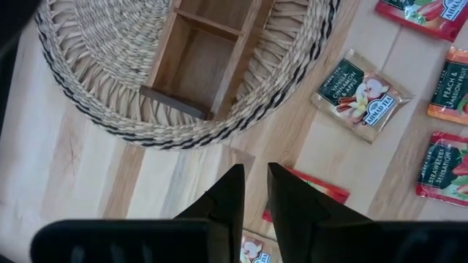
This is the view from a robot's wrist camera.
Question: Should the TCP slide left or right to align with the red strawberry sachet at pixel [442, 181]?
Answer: right

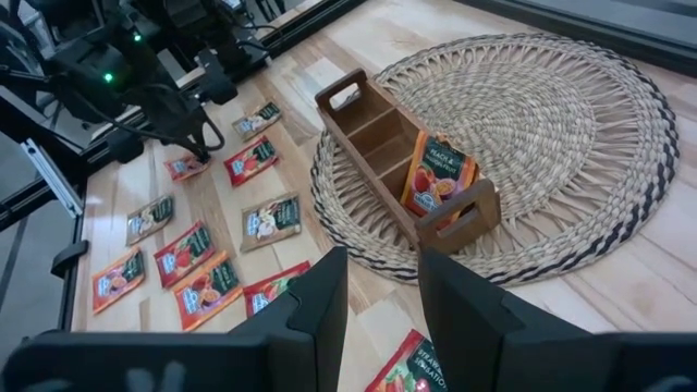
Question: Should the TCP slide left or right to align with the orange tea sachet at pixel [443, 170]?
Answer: right

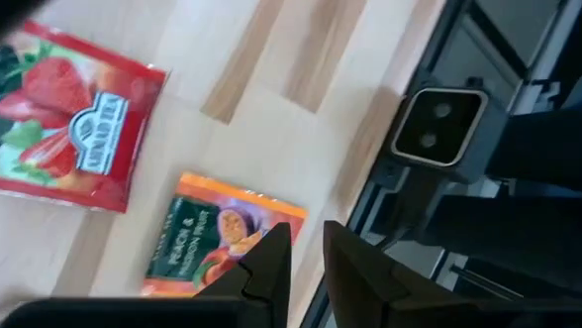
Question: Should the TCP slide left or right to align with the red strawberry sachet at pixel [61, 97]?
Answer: left

